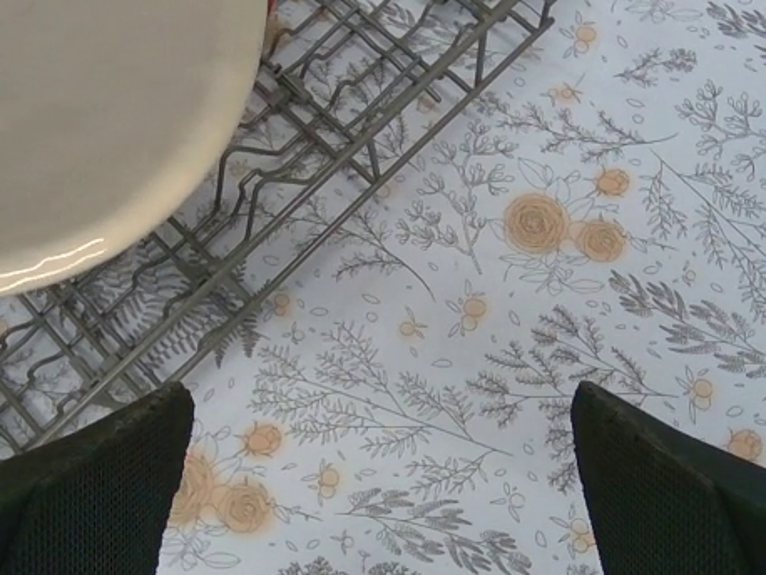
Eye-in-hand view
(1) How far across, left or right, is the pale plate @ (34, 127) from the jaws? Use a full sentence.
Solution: Compared with the fingertips, the pale plate sits off to the side by 9.7 centimeters to the left.
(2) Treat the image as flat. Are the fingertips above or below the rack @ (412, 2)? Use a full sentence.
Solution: In the image, the fingertips are below the rack @ (412, 2).
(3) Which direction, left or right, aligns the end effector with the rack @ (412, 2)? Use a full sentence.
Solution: Relative to the end effector, the rack falls on the right.
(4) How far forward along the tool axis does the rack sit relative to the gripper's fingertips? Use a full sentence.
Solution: Ignoring sideways offset, the rack is ahead of the fingertips along the gripper's axis by 36.4 centimeters.
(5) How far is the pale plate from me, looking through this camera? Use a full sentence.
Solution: In this image, the depth of the pale plate is roughly 18.1 centimeters.
